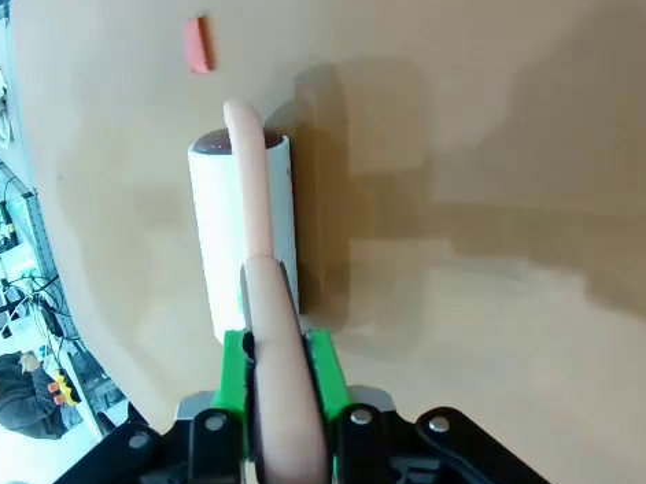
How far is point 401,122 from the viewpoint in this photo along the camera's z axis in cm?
18.2

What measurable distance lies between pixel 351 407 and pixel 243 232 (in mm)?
92

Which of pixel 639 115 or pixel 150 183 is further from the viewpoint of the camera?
pixel 150 183

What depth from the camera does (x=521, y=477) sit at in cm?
9.2

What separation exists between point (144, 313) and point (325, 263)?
299mm

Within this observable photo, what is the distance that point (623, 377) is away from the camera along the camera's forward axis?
142mm

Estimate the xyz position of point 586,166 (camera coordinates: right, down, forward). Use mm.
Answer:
(79, -23, 135)

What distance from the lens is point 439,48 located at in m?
0.16

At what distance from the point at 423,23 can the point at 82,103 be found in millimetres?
385

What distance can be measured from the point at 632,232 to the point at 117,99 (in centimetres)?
36.7

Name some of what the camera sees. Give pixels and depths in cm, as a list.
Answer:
- reddish-brown tabletop (505, 114): 15.0 cm
- small red scrap (199, 44): 25.4 cm
- lint roller (244, 231): 18.3 cm

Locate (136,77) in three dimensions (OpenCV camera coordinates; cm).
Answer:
(-13.2, -11.9, 32.9)

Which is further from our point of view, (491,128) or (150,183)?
(150,183)

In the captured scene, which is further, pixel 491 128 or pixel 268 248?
pixel 268 248

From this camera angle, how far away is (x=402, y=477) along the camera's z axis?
0.11 m

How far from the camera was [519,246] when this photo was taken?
0.529ft

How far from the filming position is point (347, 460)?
0.10m

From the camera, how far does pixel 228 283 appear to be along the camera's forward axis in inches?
8.03
